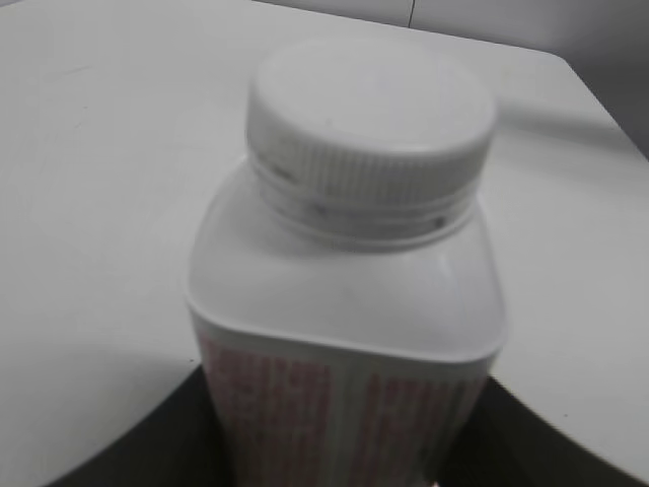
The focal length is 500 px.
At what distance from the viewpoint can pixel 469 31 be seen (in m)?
0.544

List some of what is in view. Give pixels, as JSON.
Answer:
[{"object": "round white ribbed screw cap", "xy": [372, 116]}]

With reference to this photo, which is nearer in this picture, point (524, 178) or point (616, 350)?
point (616, 350)

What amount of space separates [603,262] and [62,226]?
25.9 cm

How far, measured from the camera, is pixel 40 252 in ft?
0.679

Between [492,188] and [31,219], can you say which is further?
[492,188]

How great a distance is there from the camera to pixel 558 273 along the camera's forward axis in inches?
9.40

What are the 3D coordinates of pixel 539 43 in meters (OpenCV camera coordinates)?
(0.228, -0.201, 0.541)

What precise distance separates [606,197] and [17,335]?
31.5 cm

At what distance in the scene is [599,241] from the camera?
10.52 inches

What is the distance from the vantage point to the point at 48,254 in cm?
20.7

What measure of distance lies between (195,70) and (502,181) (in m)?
0.228

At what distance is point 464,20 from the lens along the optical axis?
1.762ft

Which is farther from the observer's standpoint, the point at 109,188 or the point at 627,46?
the point at 627,46

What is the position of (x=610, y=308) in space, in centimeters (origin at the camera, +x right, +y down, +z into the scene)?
(12.8, 3.6, 22.6)

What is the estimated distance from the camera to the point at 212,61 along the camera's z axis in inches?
15.02

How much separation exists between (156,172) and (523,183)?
211 millimetres

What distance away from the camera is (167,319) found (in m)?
0.189
